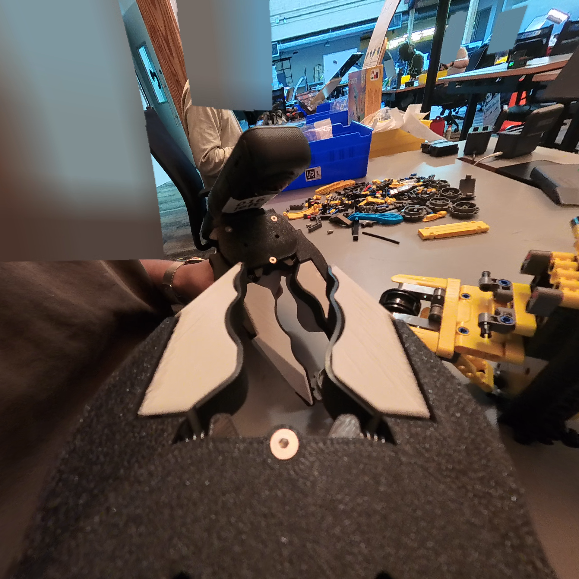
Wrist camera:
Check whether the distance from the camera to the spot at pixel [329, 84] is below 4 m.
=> yes
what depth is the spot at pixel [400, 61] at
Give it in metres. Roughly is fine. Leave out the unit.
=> 3.67
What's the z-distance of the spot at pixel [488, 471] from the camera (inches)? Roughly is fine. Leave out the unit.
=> 2
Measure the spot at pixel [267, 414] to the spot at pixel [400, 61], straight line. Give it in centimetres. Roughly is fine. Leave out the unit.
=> 524
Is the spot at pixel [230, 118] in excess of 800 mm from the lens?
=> yes
